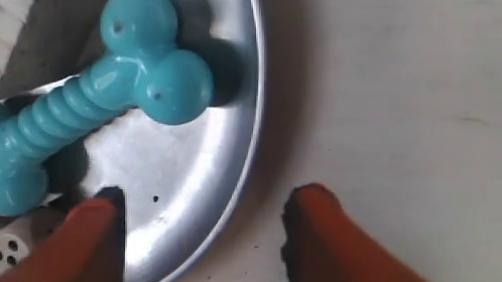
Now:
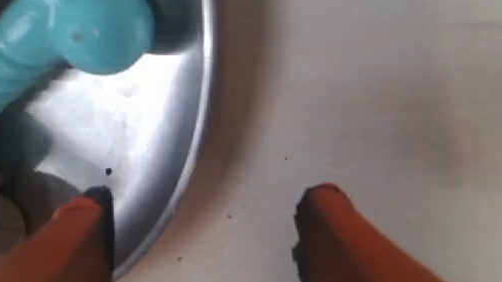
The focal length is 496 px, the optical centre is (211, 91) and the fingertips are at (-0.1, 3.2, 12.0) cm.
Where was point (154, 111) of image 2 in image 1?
[203, 153]
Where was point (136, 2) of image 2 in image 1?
[202, 67]
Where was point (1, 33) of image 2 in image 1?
[90, 82]
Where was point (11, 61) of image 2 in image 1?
[94, 105]
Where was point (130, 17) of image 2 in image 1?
[197, 80]
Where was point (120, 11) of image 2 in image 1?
[190, 75]
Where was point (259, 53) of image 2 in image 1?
[298, 102]
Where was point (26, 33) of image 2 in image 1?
[110, 85]
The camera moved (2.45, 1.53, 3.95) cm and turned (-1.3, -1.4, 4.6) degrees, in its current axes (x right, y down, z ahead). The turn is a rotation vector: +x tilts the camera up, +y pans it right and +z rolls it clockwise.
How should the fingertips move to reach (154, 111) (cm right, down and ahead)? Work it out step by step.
In image 1: (203, 153)
Lens distortion: small
Corrected for the turn = (203, 153) rotated by (1.3, 1.4, -4.6) degrees = (220, 142)
Parallax in x = 220 - 154 = 66 px
Pixels from centre = 220 - 211 = 9 px
Depth = (focal length · move right - pixels from centre · move ahead) / parallax = (496 · 2.45 - 9 · 3.95) / 66 = (1215.2 - 35.55) / 66 = 1179.65 / 66 = 17.9 cm
Right of the camera = (x - centre x) · depth / focal length = (154 - 211) · 17.9 / 496 = -2.1 cm
Down from the camera = (y - centre y) · depth / focal length = (111 - 91) · 17.9 / 496 = 0.7 cm
From the fingertips = (right, down, depth) - fingertips = (-2.1, 0.7, 17.9) - (-0.1, 3.2, 12.0) = (-2.0, -2.5, 5.9) cm
Between the fingers? no
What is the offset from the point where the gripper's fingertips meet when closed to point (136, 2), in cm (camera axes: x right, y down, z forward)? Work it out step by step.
In image 1: (202, 67)
Lens distortion: small
Corrected for the turn = (202, 67) rotated by (1.3, 1.4, -4.6) degrees = (212, 56)
Parallax in x = 212 - 136 = 76 px
Pixels from centre = 212 - 211 = 1 px
Depth = (focal length · move right - pixels from centre · move ahead) / parallax = (496 · 2.45 - 1 · 3.95) / 76 = (1215.2 - 3.95) / 76 = 1211.25 / 76 = 15.9 cm
Right of the camera = (x - centre x) · depth / focal length = (136 - 211) · 15.9 / 496 = -2.4 cm
Down from the camera = (y - centre y) · depth / focal length = (2 - 91) · 15.9 / 496 = -2.9 cm
From the fingertips = (right, down, depth) - fingertips = (-2.4, -2.9, 15.9) - (-0.1, 3.2, 12.0) = (-2.3, -6.1, 3.9) cm
Between the fingers? no
